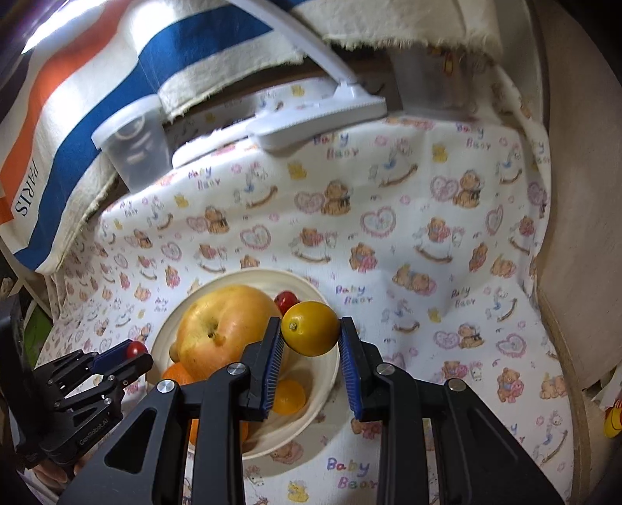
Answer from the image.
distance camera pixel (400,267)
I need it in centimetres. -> Around 24.3 centimetres
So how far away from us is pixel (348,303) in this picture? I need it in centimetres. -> Around 23.2 centimetres
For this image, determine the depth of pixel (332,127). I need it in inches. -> Around 7.1 inches
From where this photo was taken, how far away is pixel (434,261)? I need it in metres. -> Around 0.220 metres
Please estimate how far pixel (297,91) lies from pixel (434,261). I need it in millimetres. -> Around 256 millimetres
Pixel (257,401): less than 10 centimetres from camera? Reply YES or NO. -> YES
